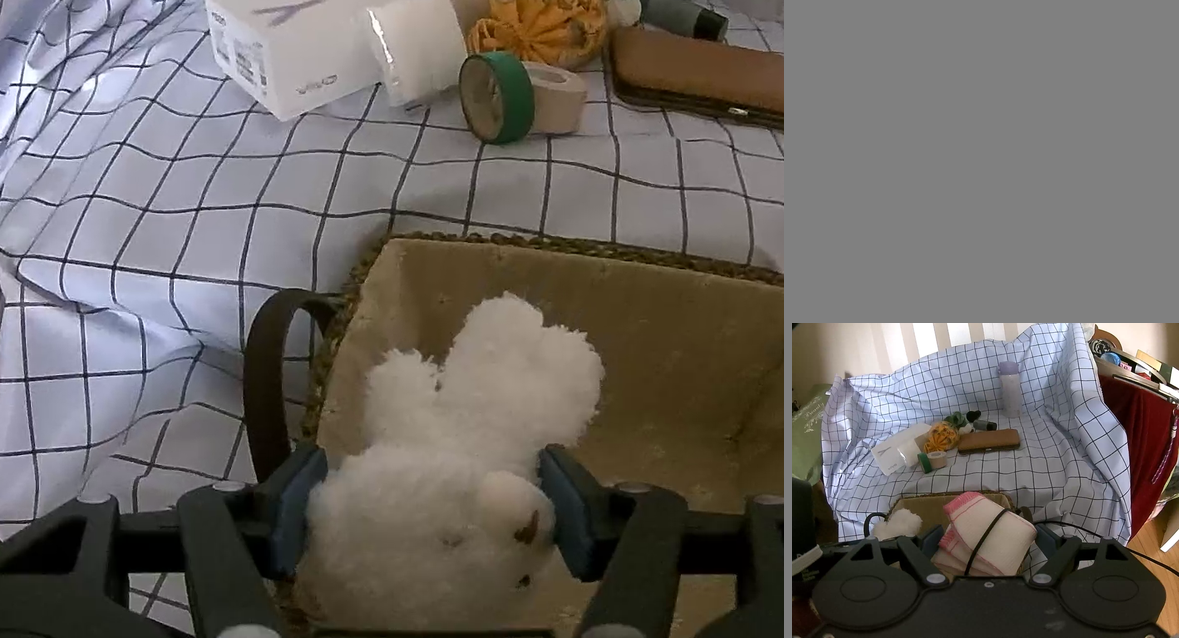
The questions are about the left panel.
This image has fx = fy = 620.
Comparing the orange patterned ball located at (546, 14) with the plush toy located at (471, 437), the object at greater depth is the orange patterned ball.
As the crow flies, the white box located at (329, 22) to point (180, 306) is 167 mm.
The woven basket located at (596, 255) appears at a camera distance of 263 mm.
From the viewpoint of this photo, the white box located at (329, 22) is 303 mm away.
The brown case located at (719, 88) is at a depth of 314 mm.
